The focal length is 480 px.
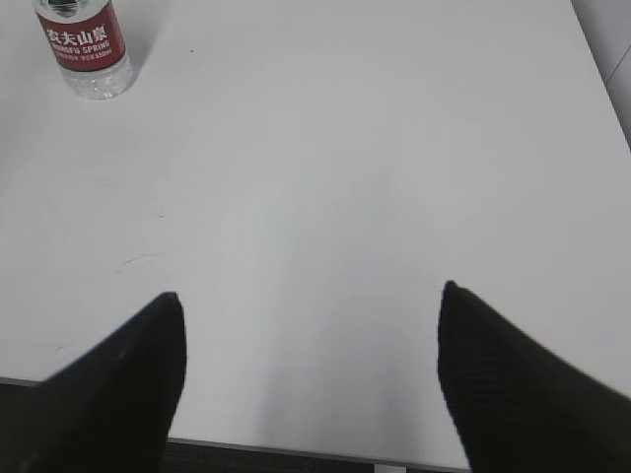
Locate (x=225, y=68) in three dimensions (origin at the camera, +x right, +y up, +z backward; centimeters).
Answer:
(-9.5, 15.4, -49.6)

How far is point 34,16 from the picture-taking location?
1.719 feet

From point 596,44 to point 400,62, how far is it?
0.263 m

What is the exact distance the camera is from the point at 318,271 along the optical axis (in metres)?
0.367

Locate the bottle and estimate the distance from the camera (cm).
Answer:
(87, 49), 41.0 cm

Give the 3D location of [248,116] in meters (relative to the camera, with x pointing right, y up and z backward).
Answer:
(-0.065, 0.097, -0.458)

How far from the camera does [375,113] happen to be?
472 mm

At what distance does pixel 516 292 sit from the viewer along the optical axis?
0.368 meters

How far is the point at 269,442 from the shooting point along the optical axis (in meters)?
0.298

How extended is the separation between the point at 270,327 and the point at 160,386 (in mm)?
242

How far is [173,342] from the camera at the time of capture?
10.8 centimetres

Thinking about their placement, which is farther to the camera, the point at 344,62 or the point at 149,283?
the point at 344,62

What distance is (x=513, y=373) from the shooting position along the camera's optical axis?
8.4 cm

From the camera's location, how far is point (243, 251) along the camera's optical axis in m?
0.373

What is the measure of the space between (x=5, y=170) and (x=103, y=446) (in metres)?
0.404

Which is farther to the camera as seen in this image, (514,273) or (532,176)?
(532,176)

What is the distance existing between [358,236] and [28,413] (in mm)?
327

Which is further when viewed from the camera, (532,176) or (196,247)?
(532,176)
